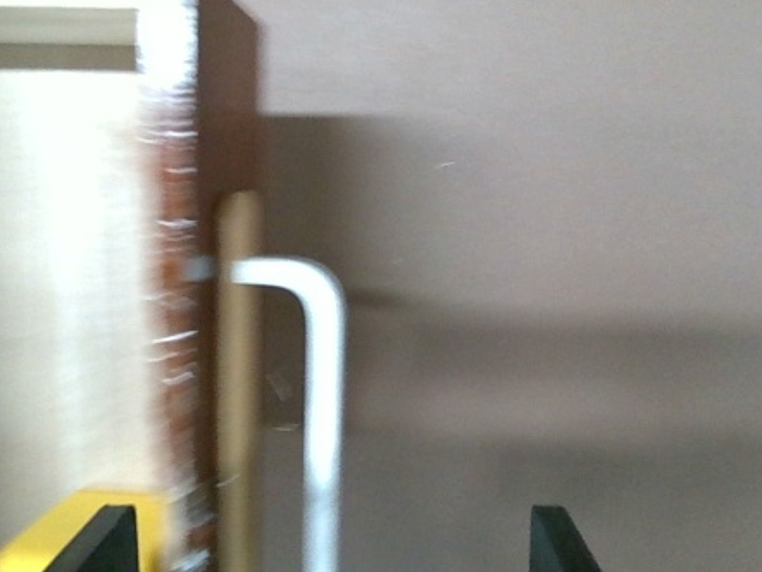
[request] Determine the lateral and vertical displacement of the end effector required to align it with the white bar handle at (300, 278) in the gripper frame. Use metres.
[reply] 0.013 metres left and 0.056 metres up
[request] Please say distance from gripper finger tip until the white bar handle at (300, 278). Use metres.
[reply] 0.072 metres
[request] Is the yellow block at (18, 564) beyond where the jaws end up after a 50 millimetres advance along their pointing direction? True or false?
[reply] False
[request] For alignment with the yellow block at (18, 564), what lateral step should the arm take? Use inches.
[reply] 3.7 inches left
